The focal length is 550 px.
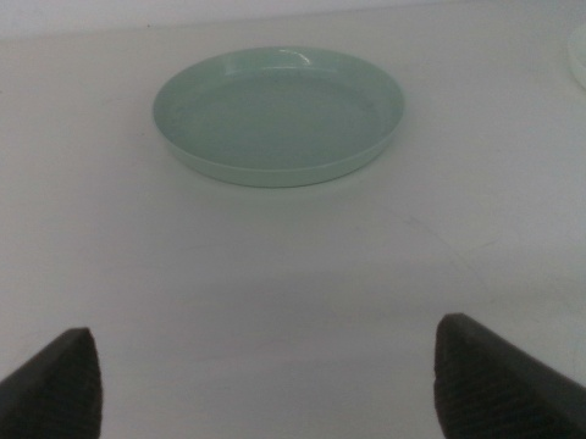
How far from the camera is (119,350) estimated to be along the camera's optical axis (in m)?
0.264

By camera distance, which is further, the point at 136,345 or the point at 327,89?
the point at 327,89

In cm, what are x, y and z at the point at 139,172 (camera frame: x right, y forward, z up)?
(-10.7, 38.0, 3.3)

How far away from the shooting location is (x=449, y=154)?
1.273 ft

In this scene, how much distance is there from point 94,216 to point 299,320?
0.153 m

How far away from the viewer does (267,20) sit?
1.943 ft

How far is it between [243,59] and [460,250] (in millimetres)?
268

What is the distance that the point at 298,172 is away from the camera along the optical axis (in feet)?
1.153

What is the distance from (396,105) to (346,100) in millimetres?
45

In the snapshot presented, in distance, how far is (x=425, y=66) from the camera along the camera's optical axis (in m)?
0.498

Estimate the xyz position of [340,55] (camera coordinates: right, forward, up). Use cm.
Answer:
(4.0, 47.5, 14.0)

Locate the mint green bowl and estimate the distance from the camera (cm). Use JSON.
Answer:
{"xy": [280, 115], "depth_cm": 43.1}

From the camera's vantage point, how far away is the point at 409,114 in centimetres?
43.3

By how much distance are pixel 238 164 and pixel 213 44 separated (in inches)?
8.54

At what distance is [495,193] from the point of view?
13.94 inches

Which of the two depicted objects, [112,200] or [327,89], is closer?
[112,200]

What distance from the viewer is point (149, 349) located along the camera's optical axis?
26.4 cm

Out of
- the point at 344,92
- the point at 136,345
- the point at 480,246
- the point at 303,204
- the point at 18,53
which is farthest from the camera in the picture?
the point at 18,53
